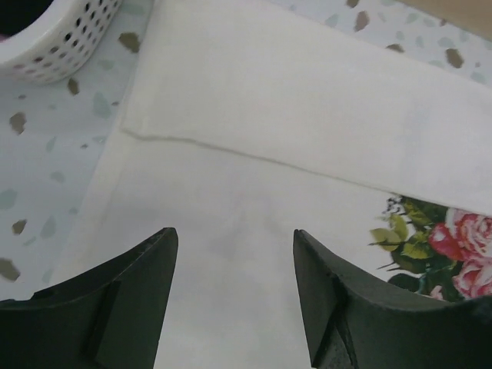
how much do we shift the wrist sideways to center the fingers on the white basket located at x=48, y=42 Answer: Left by 3.9 inches.
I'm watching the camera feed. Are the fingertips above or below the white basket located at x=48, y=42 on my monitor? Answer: Below.
